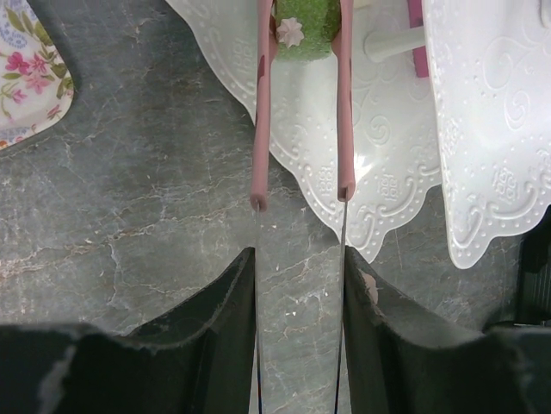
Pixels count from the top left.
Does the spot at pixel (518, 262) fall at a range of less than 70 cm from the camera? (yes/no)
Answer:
yes
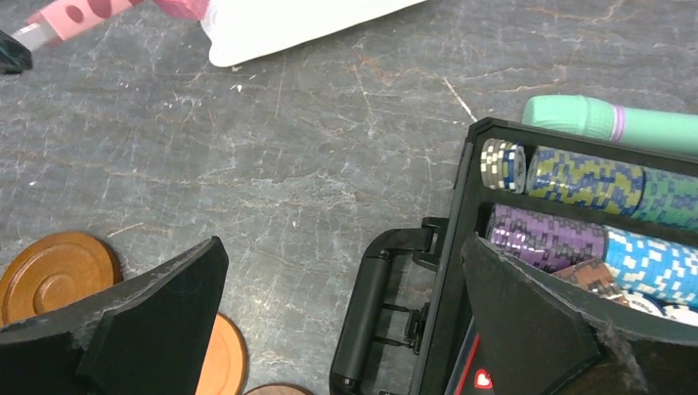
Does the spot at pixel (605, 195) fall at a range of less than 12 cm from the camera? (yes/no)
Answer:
no
